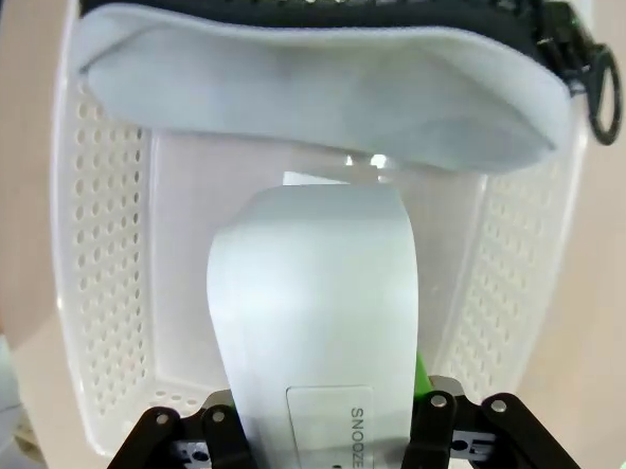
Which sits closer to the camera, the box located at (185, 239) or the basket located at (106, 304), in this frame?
The basket is closer to the camera.

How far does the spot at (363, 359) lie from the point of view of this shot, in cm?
8.4 centimetres from the camera.

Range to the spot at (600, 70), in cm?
Roughly 10.5 centimetres.

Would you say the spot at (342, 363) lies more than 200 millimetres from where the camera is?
nope

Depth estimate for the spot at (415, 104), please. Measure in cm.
Maybe 13.5 centimetres.

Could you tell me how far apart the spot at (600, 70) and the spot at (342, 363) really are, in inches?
Straight line: 5.4 inches.

